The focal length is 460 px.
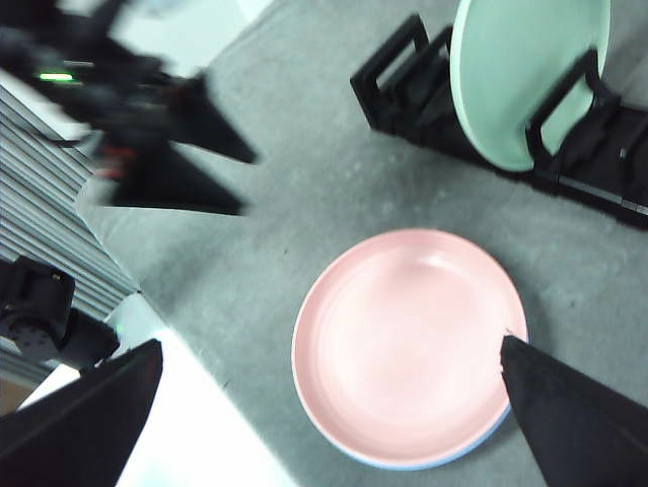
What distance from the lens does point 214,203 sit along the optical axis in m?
0.327

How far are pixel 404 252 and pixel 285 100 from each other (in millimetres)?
377

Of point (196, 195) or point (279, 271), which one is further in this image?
point (279, 271)

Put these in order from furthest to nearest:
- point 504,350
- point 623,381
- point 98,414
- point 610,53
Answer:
point 610,53
point 623,381
point 504,350
point 98,414

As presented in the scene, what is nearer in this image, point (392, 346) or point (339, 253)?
point (392, 346)

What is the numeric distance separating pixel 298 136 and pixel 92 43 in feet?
1.229

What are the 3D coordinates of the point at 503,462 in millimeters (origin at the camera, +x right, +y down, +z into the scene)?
(131, 160, 334)

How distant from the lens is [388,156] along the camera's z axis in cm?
54.8

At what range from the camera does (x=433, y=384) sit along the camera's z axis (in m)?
0.376

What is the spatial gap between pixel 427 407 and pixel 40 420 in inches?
13.02

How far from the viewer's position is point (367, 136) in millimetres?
583

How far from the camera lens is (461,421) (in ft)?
1.142

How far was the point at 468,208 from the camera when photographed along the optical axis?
462 mm

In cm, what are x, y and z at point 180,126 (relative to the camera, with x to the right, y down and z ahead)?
(-9.9, -8.1, 31.9)

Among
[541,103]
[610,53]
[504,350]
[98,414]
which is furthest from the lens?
[610,53]

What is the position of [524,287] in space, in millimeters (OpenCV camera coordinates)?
(173, 38, 394)

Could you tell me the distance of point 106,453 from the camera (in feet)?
0.325

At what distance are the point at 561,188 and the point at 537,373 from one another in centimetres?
36.5

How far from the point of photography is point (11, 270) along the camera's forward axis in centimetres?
45.9

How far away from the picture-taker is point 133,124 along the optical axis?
305 mm

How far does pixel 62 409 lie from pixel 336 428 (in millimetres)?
320

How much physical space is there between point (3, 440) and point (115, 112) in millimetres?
268

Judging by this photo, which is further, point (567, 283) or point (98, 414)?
point (567, 283)
